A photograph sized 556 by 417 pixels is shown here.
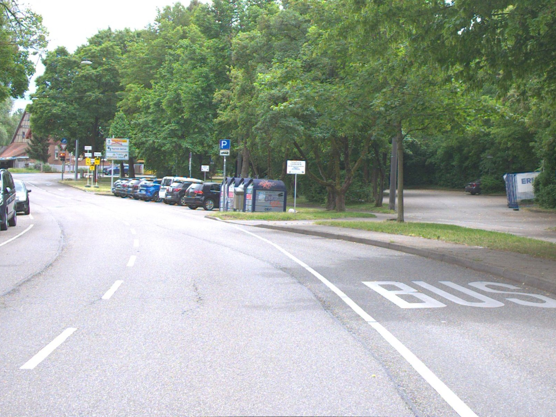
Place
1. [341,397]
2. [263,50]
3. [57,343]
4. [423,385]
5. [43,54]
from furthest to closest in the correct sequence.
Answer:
[263,50]
[43,54]
[57,343]
[423,385]
[341,397]

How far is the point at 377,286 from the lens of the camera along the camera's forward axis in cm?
1815

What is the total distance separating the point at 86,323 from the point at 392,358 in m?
4.22

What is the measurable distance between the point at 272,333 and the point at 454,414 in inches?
171

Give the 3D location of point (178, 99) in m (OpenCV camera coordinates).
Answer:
(-6.27, -6.78, 74.80)

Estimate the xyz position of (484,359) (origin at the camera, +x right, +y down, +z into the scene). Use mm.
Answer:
(1844, 1338, 10609)

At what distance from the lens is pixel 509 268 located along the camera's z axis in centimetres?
2010

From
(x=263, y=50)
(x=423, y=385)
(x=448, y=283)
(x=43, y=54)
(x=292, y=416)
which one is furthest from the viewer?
(x=263, y=50)

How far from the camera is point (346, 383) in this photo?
30.7 feet

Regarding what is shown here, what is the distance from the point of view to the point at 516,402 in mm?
8624

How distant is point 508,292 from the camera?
17395 millimetres

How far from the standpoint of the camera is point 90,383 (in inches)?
365

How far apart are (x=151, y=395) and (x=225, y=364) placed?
1694 millimetres

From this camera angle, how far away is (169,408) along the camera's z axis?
826 centimetres

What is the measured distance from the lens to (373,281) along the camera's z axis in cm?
1914

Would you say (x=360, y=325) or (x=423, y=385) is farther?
(x=360, y=325)

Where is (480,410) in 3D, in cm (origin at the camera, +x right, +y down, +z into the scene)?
(137, 137, 810)

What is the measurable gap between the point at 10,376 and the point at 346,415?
2967mm

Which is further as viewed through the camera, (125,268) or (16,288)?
(125,268)

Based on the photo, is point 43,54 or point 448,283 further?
point 43,54

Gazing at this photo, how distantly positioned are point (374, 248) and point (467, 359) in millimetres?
17259

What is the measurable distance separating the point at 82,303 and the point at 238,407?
7475 mm

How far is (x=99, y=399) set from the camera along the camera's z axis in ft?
28.0
